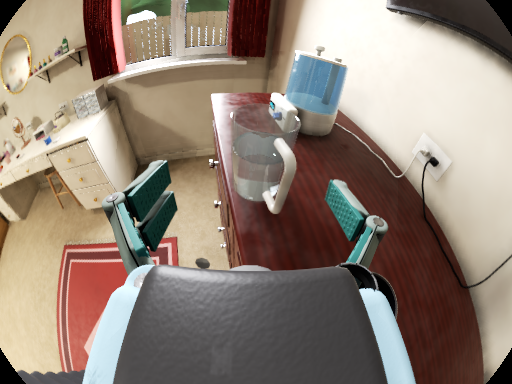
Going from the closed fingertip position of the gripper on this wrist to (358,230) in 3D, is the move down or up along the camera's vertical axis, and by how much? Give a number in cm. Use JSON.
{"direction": "down", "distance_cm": 2.6}

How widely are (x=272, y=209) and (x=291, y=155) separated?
88 millimetres

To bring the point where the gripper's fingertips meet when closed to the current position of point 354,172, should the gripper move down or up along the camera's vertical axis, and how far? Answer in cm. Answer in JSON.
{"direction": "up", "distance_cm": 4.2}

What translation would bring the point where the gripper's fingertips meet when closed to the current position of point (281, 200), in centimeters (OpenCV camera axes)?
(3.5, 1.3, 8.3)

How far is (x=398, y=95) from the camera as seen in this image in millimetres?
372

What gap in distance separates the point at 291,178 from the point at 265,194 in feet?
0.269

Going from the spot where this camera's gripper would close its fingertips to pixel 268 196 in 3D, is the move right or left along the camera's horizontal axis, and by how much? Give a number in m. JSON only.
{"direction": "right", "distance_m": 0.022}

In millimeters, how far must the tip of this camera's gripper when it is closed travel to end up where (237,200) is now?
159

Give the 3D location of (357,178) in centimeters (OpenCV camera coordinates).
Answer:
(22.7, -3.0, 36.0)

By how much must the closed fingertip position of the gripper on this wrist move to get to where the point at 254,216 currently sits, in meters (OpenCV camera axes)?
(0.002, 0.040, 0.140)

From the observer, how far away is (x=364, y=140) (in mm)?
491

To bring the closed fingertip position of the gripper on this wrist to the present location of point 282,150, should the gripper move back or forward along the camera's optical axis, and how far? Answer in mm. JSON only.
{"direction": "forward", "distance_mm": 50}

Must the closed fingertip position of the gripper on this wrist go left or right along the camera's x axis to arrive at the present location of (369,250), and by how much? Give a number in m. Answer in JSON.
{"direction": "right", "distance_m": 0.060}

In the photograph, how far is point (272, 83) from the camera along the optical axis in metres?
1.278

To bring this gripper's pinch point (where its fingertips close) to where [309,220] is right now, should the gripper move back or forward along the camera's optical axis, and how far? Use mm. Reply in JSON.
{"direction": "forward", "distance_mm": 145}

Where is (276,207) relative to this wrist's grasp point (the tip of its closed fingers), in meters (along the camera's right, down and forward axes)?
(0.031, 0.023, 0.097)

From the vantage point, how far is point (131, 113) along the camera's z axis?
47.58 inches

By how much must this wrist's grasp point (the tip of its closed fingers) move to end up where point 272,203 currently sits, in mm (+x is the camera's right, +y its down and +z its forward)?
(27, 19, 119)

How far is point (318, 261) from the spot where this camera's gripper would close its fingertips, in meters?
0.170
